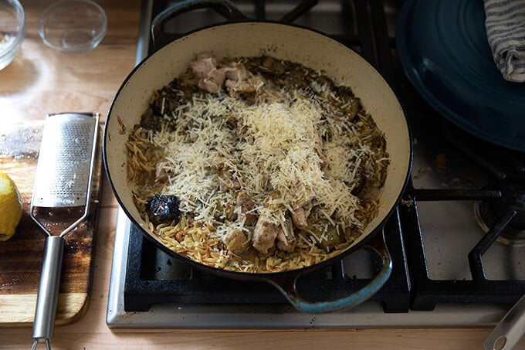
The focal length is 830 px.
[request] So how far away from us is the chicken chunk located at (x=265, y=234) in this picture? No need to be exact.
[reply] 87cm
[request] Range to the grater handle located at (x=48, y=289)? No need to be exact.
[reply] 88cm
[request] Is the spot at pixel (x=58, y=62) farther from the camera than the cast iron burner grate located at (x=249, y=292), or is it the other way around?
[reply] The spot at pixel (x=58, y=62)
